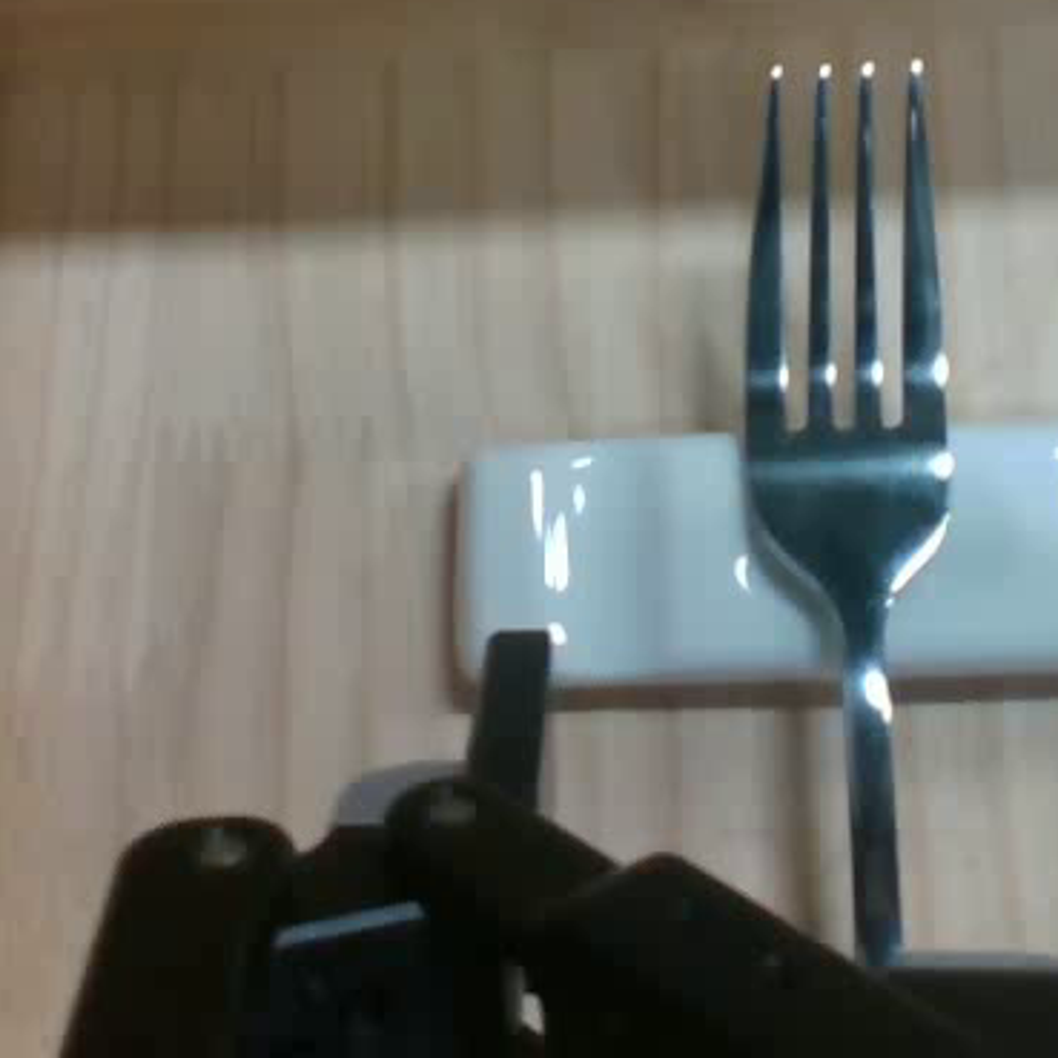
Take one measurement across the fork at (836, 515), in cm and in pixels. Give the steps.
Physical size ≈ 2.6 cm
Edge pixels: (756, 520), (948, 509)
Apparent size = sqrt((948 - 756)^2 + (520 - 509)^2) = 192 px
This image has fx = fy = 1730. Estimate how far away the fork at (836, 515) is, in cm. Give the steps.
Distance from the camera = focal length * physical size / apparent size = 1730 * 2.6 / 192 = 23.4 cm
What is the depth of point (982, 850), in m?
0.23
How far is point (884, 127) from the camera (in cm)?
26.5
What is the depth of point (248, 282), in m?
0.26
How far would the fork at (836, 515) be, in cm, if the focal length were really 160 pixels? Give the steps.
Distance from the camera = focal length * physical size / apparent size = 160 * 2.6 / 192 = 2.2 cm
